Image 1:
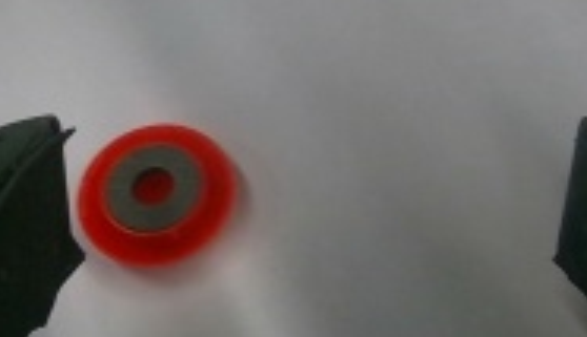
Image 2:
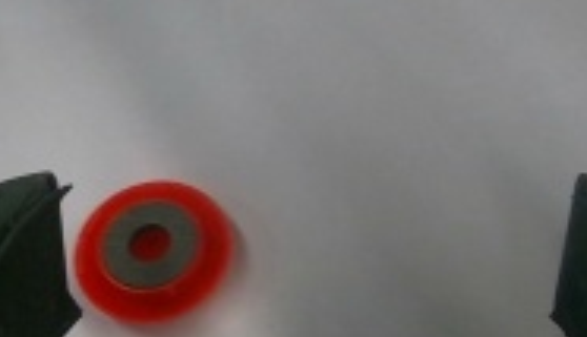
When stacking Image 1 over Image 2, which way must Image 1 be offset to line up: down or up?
down
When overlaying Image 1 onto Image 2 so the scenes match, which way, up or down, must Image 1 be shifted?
down
